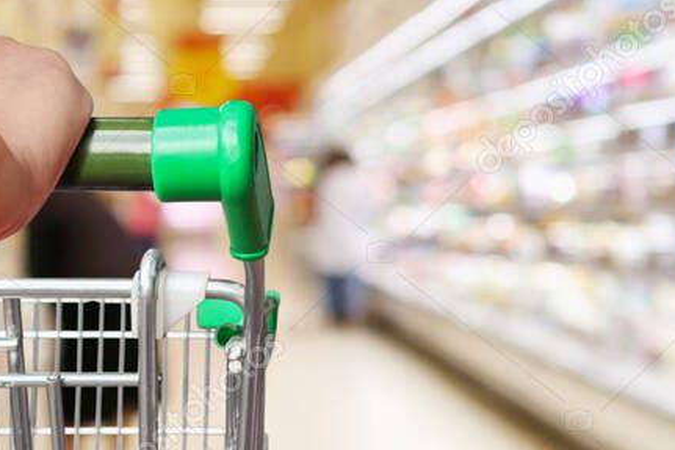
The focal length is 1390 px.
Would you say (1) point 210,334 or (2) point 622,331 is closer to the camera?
(1) point 210,334

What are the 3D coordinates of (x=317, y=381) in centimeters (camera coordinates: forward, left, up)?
(795, 11, -88)

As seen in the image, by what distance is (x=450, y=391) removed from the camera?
7.60m

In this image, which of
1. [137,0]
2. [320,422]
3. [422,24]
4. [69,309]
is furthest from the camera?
[137,0]

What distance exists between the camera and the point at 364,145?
46.6 ft

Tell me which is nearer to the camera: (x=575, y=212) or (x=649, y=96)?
(x=649, y=96)

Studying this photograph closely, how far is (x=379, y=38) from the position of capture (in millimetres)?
12113

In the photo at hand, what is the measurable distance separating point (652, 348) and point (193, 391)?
8.83ft

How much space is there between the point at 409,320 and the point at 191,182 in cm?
912

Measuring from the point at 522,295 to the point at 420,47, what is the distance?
3496 millimetres

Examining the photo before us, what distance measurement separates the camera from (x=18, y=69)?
879mm

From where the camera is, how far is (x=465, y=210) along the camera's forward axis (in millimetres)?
9691

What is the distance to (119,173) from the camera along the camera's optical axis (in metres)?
0.89

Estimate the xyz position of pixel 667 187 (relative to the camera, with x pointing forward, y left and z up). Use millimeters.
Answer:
(5345, -1287, 145)

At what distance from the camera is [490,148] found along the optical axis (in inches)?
332

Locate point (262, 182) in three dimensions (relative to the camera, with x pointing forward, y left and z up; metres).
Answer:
(0.91, 0.05, 0.03)

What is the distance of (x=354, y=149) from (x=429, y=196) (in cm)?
375

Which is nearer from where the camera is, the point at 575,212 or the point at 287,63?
the point at 575,212

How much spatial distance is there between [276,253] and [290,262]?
1.07 m

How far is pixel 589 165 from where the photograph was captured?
659 centimetres

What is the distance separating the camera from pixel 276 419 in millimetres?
6450

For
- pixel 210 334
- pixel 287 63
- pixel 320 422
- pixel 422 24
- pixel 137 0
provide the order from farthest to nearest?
pixel 287 63
pixel 137 0
pixel 422 24
pixel 320 422
pixel 210 334

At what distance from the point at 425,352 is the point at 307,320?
2.54m
